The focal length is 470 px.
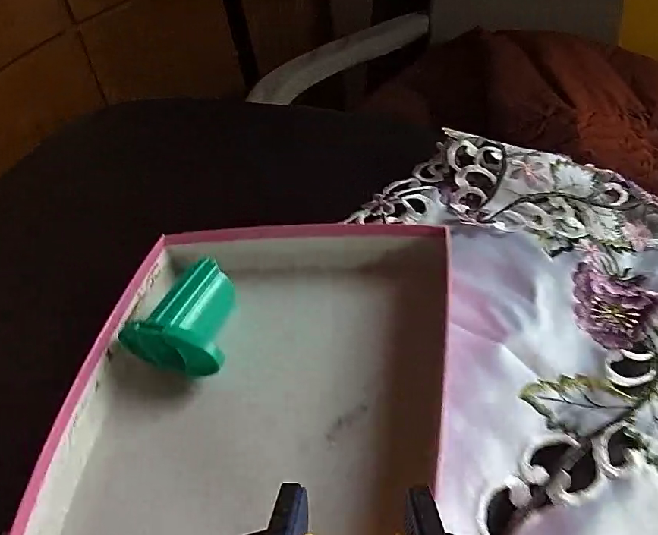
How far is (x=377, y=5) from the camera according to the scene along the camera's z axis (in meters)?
0.973

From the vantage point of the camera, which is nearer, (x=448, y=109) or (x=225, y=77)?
(x=448, y=109)

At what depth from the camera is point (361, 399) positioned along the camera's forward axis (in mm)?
213

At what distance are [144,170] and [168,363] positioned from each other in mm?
304

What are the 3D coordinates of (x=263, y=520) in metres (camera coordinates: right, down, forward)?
(-0.029, 0.106, 0.176)

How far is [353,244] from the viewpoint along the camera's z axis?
272 mm

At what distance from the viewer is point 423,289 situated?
259 millimetres

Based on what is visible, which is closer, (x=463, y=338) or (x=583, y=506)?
(x=583, y=506)

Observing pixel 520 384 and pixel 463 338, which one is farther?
pixel 463 338

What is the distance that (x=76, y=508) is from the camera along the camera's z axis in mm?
193

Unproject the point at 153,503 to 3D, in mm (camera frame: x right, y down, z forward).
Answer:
(-86, 107, 190)

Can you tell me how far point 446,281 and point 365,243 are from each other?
5.9 cm

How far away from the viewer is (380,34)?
780mm

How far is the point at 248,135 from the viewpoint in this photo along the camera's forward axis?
1.554 feet

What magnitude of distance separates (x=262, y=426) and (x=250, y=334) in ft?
0.200

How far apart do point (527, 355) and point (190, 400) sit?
177mm

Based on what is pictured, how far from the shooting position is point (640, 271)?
0.254 m
